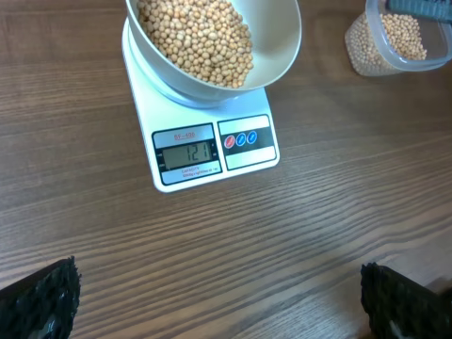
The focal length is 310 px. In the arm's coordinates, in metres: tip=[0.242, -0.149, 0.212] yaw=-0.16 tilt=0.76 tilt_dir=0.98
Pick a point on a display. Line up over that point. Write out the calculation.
Display: at (190, 154)
Spot straight below the gripper: (142, 249)
Gap right in the image ≈ 0.040 m
Gap up in the image ≈ 0.097 m
Image right, in the arm's axes = (cos(yaw), sin(yaw)) = (cos(-0.16), sin(-0.16)) = (0.987, -0.159)
Image up, in the arm's axes = (-sin(yaw), cos(yaw)) = (0.159, 0.987)
Move = gap right × image right + gap up × image up = 0.040 × (0.987, -0.159) + 0.097 × (0.159, 0.987) = (0.055, 0.089) m
Target = tip + move = (0.242, -0.149) + (0.055, 0.089) = (0.297, -0.060) m
Length of the move = √(0.055² + 0.089²) = 0.105 m
Lined up before the move (within 0.02 m)? 0.105 ≥ 0.02, so no
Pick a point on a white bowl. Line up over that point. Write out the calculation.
White bowl: at (271, 15)
Spot straight below the gripper: (142, 249)
Gap right in the image ≈ 0.106 m
Gap up in the image ≈ 0.242 m
Image right, in the arm's axes = (cos(yaw), sin(yaw)) = (cos(-0.16), sin(-0.16)) = (0.987, -0.159)
Image up, in the arm's axes = (-sin(yaw), cos(yaw)) = (0.159, 0.987)
Move = gap right × image right + gap up × image up = 0.106 × (0.987, -0.159) + 0.242 × (0.159, 0.987) = (0.143, 0.222) m
Target = tip + move = (0.242, -0.149) + (0.143, 0.222) = (0.385, 0.073) m
Length of the move = √(0.143² + 0.222²) = 0.264 m
Lined up before the move (within 0.02 m)? 0.264 ≥ 0.02, so no
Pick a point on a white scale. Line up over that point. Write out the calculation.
White scale: at (211, 141)
Spot straight below the gripper: (142, 249)
Gap right in the image ≈ 0.062 m
Gap up in the image ≈ 0.113 m
Image right, in the arm's axes = (cos(yaw), sin(yaw)) = (cos(-0.16), sin(-0.16)) = (0.987, -0.159)
Image up, in the arm's axes = (-sin(yaw), cos(yaw)) = (0.159, 0.987)
Move = gap right × image right + gap up × image up = 0.062 × (0.987, -0.159) + 0.113 × (0.159, 0.987) = (0.079, 0.102) m
Target = tip + move = (0.242, -0.149) + (0.079, 0.102) = (0.321, -0.047) m
Length of the move = √(0.079² + 0.102²) = 0.129 m
Lined up before the move (within 0.02 m)? 0.129 ≥ 0.02, so no
